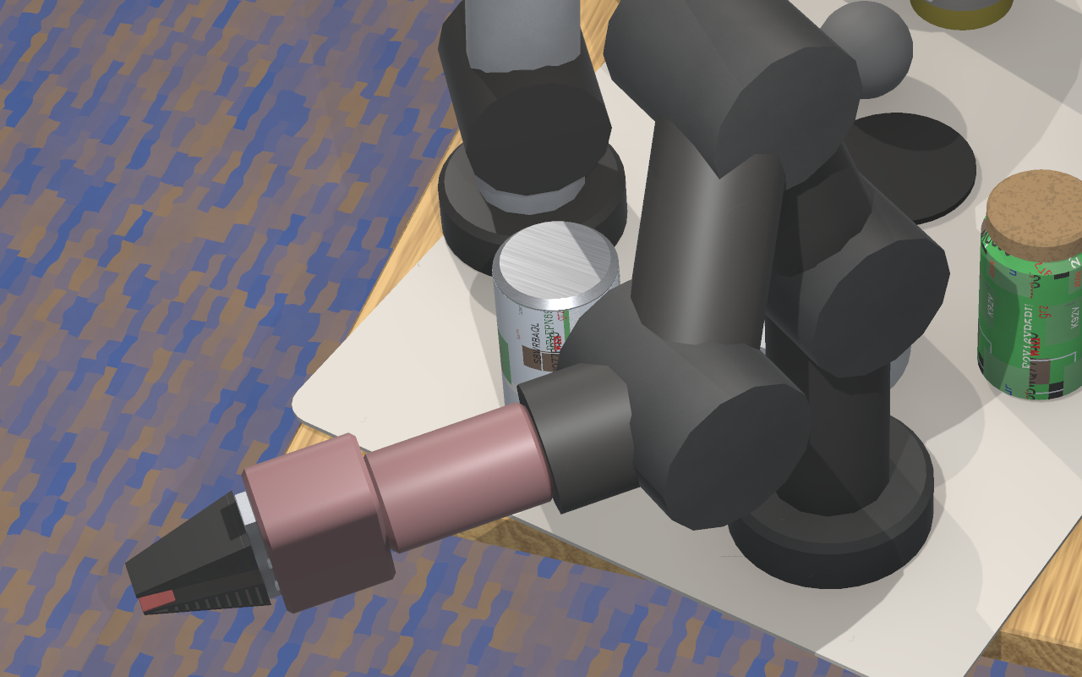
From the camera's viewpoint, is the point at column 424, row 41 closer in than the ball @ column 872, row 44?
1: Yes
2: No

2: No

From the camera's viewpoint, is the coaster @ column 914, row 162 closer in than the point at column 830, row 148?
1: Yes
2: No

2: No

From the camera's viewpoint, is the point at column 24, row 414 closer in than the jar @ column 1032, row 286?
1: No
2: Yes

1: No

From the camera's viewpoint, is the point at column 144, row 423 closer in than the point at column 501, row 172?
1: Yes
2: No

2: No

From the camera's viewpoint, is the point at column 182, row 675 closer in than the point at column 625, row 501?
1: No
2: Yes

1: No

